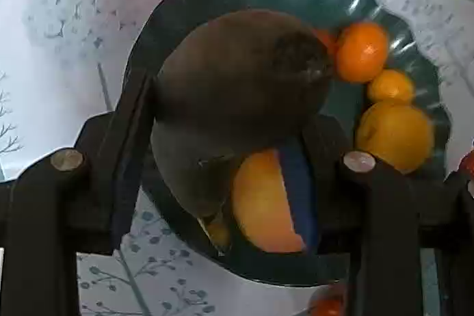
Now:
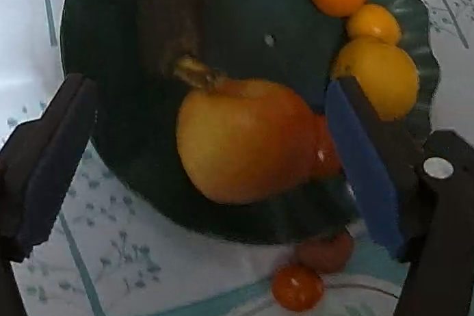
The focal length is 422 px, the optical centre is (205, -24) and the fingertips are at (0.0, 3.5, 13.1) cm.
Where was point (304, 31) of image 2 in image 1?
[329, 98]
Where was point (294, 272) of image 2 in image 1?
[331, 304]
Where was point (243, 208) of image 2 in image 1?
[289, 256]
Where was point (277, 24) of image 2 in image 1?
[306, 94]
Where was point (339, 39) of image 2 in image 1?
[362, 103]
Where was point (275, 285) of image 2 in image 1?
out of view
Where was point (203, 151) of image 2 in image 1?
[256, 210]
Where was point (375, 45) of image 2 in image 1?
[394, 106]
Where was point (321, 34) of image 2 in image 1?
[346, 100]
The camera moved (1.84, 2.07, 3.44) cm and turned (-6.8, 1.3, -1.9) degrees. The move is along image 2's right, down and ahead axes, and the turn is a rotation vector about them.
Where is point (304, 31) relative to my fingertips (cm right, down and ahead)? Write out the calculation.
In image 1: (329, 98)
Lens distortion: too large to triangulate
Depth by eye ≈ 26.5 cm
Right of the camera ≈ 6.4 cm
Down from the camera ≈ 3.6 cm
Offset = (right, down, depth) - fingertips = (6.4, 3.6, 26.5) - (0.0, 3.5, 13.1) = (6.4, 0.1, 13.4) cm
Between the fingers? no
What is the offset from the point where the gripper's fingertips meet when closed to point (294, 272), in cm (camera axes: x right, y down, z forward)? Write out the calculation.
In image 1: (331, 304)
Lens distortion: too large to triangulate
Depth by eye ≈ 17.6 cm
Right of the camera ≈ 4.6 cm
Down from the camera ≈ 15.4 cm
Offset = (right, down, depth) - fingertips = (4.6, 15.4, 17.6) - (0.0, 3.5, 13.1) = (4.6, 11.9, 4.5) cm
Between the fingers? no
